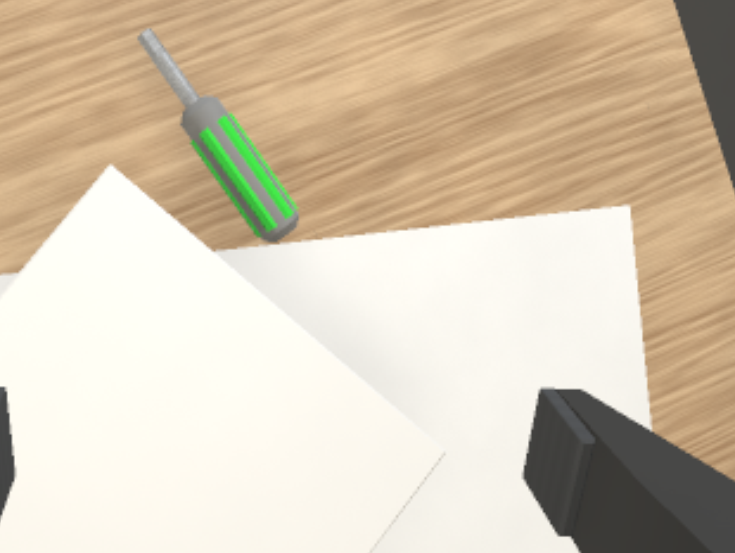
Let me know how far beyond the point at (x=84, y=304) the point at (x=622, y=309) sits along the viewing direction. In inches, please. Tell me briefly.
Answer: Looks like 4.9 inches.
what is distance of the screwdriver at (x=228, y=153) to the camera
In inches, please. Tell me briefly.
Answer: 11.5 inches, roughly.
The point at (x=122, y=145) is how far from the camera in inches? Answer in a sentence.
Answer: The point at (x=122, y=145) sits about 11.5 inches away.
